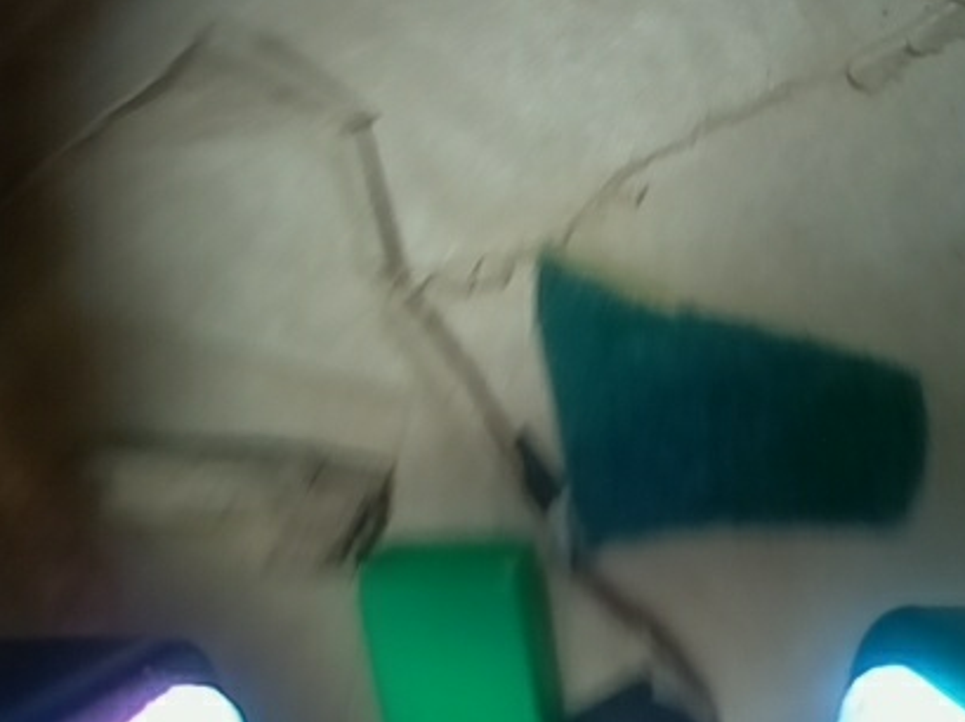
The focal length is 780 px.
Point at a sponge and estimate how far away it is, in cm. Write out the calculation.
Position in the image: (734, 428)
Edge pixels: (556, 405), (916, 379)
Size in the image = √((916 - 556)² + (405 - 379)²) = 361 px
Actual size ≈ 4.8 cm
Depth = focal length · actual size / size in the image = 780 · 4.8 / 361 = 10.4 cm
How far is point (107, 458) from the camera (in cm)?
14.6
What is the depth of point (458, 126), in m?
0.129
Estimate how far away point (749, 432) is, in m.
0.106
